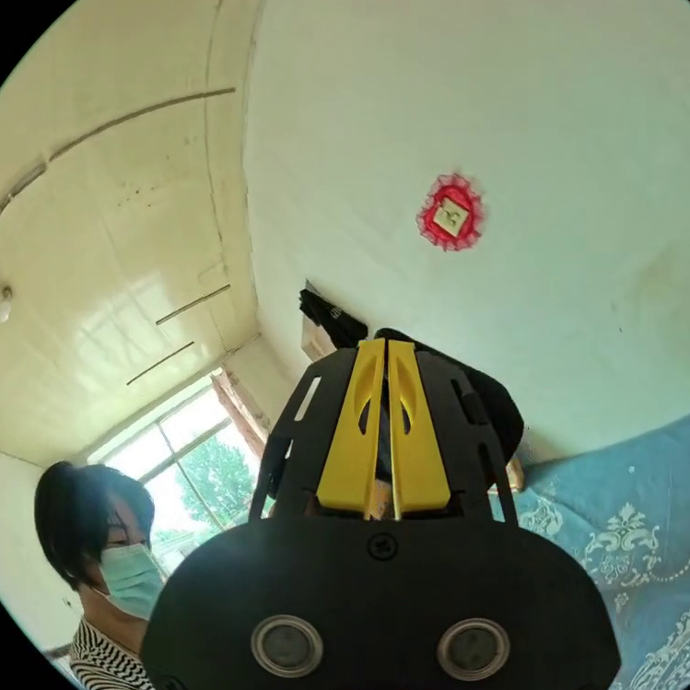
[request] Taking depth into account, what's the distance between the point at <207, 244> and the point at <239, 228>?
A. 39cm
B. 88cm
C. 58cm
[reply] A
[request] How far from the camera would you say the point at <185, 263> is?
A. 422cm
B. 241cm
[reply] B
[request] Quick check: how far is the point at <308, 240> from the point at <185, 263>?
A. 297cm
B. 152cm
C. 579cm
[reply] B
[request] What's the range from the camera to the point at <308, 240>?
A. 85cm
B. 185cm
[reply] B
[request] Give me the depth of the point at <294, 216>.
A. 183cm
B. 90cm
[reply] A
